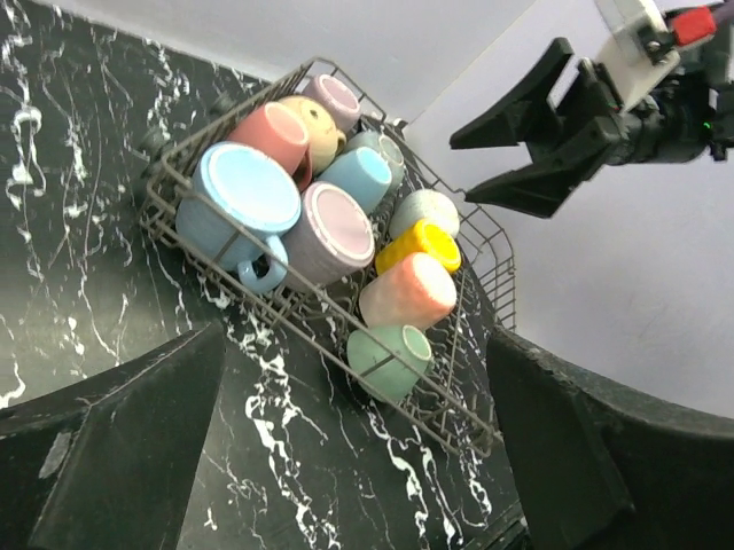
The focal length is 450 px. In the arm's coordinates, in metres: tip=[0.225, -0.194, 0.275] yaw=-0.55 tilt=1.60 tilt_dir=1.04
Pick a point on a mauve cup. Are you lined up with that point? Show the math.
Mauve cup: at (329, 243)
Where the gripper would land if it went straight down: (110, 504)
Gap right in the picture ≈ 0.095 m
Gap up in the picture ≈ 0.234 m
Picture right, in the arm's axes = (cos(yaw), sin(yaw)) = (cos(-0.55), sin(-0.55)) = (0.853, -0.523)
Picture up, in the arm's axes = (-sin(yaw), cos(yaw)) = (0.523, 0.853)
Move = gap right × picture right + gap up × picture up = 0.095 × (0.853, -0.523) + 0.234 × (0.523, 0.853) = (0.203, 0.150) m
Goal = tip + move = (0.225, -0.194) + (0.203, 0.150) = (0.428, -0.044) m
Distance to move = √(0.203² + 0.150²) = 0.252 m
Lined up (within 0.02 m)? 0.252 ≥ 0.02, so no
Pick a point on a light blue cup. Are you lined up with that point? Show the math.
Light blue cup: at (360, 172)
Where the gripper would land if it went straight down: (110, 504)
Gap right in the picture ≈ 0.121 m
Gap up in the picture ≈ 0.361 m
Picture right, in the arm's axes = (cos(yaw), sin(yaw)) = (cos(-0.55), sin(-0.55)) = (0.853, -0.523)
Picture up, in the arm's axes = (-sin(yaw), cos(yaw)) = (0.523, 0.853)
Move = gap right × picture right + gap up × picture up = 0.121 × (0.853, -0.523) + 0.361 × (0.523, 0.853) = (0.292, 0.245) m
Goal = tip + move = (0.225, -0.194) + (0.292, 0.245) = (0.517, 0.051) m
Distance to move = √(0.292² + 0.245²) = 0.381 m
Lined up (within 0.02 m)? 0.381 ≥ 0.02, so no
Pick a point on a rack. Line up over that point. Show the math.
Rack: at (447, 407)
Where the gripper would land if it went straight down: (110, 504)
Gap right in the picture ≈ 0.266 m
Gap up in the picture ≈ 0.123 m
Picture right, in the arm's axes = (cos(yaw), sin(yaw)) = (cos(-0.55), sin(-0.55)) = (0.853, -0.523)
Picture up, in the arm's axes = (-sin(yaw), cos(yaw)) = (0.523, 0.853)
Move = gap right × picture right + gap up × picture up = 0.266 × (0.853, -0.523) + 0.123 × (0.523, 0.853) = (0.291, -0.034) m
Goal = tip + move = (0.225, -0.194) + (0.291, -0.034) = (0.516, -0.228) m
Distance to move = √(0.291² + (-0.034)²) = 0.293 m
Lined up before moving (within 0.02 m)? 0.293 ≥ 0.02, so no
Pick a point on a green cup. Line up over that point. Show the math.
Green cup: at (408, 344)
Where the gripper would land if it went straight down: (110, 504)
Gap right in the picture ≈ 0.209 m
Gap up in the picture ≈ 0.173 m
Picture right, in the arm's axes = (cos(yaw), sin(yaw)) = (cos(-0.55), sin(-0.55)) = (0.853, -0.523)
Picture up, in the arm's axes = (-sin(yaw), cos(yaw)) = (0.523, 0.853)
Move = gap right × picture right + gap up × picture up = 0.209 × (0.853, -0.523) + 0.173 × (0.523, 0.853) = (0.269, 0.038) m
Goal = tip + move = (0.225, -0.194) + (0.269, 0.038) = (0.494, -0.156) m
Distance to move = √(0.269² + 0.038²) = 0.272 m
Lined up before moving (within 0.02 m)? 0.272 ≥ 0.02, so no
